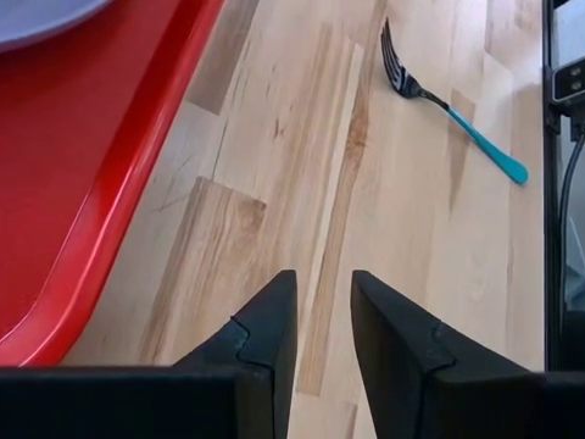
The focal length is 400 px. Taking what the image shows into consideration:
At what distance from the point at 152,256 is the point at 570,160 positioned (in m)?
0.405

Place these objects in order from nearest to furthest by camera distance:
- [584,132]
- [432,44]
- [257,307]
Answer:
[257,307], [432,44], [584,132]

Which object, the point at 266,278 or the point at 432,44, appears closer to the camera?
the point at 266,278

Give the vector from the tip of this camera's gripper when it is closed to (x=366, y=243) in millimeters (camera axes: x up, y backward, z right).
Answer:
(4, -154, 39)

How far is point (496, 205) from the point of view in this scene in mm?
341

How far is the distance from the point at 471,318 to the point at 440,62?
0.717 ft

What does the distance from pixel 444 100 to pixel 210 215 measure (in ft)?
0.771

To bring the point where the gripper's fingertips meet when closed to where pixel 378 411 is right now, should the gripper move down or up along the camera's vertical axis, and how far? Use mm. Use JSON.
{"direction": "down", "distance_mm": 21}

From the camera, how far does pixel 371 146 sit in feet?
0.932

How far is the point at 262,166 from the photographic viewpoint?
0.238 m

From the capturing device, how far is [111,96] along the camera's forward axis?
0.663 feet

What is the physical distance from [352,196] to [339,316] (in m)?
0.079

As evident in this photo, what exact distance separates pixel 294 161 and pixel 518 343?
238 mm

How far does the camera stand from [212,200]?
0.218 metres

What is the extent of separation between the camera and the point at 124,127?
200 mm

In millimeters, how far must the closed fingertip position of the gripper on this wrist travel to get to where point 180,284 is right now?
113

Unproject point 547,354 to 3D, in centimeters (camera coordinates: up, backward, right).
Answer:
(-11.5, -33.3, 21.8)

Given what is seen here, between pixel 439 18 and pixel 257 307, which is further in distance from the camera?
pixel 439 18

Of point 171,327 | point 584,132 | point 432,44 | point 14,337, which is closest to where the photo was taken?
point 14,337

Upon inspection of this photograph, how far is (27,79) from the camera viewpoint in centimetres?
18.5

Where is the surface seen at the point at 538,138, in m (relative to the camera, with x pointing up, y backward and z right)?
(0.083, -0.399, 0.250)

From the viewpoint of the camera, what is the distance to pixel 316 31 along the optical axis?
11.11 inches

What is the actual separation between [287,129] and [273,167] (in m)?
0.029

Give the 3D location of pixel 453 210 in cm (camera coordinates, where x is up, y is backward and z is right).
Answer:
(0.7, -31.2, 12.8)

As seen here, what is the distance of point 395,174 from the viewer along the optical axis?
290mm

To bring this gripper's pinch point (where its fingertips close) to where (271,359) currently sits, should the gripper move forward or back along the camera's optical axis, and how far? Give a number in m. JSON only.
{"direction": "back", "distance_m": 0.046}

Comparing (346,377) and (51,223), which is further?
(346,377)
